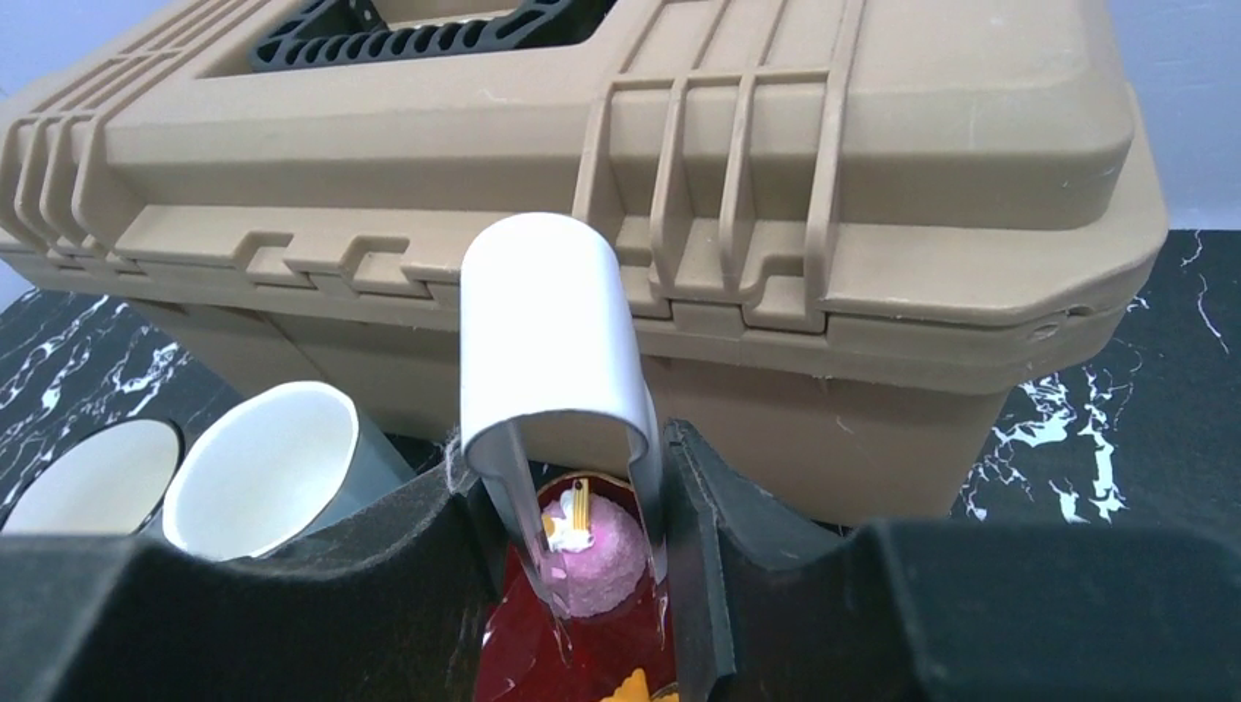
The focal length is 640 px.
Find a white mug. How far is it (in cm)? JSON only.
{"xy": [294, 461], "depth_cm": 26.3}
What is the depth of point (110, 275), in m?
0.258
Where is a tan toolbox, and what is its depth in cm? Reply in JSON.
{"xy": [855, 168], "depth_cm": 13.7}
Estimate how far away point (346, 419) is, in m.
0.258
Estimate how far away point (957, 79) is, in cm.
12.9
